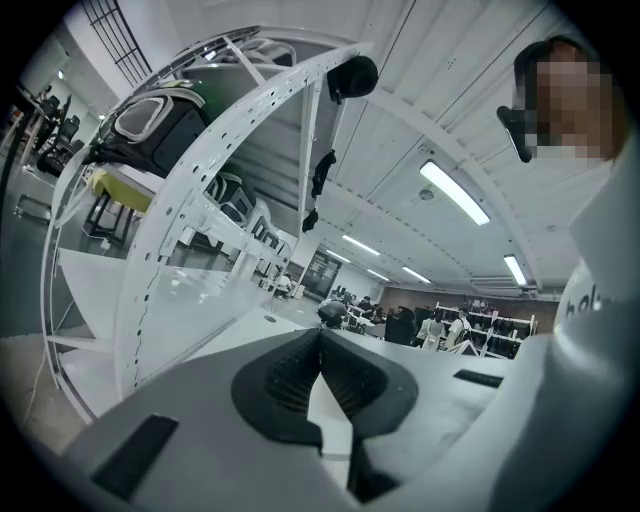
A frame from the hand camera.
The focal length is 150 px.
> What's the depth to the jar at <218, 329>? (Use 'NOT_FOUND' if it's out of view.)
NOT_FOUND
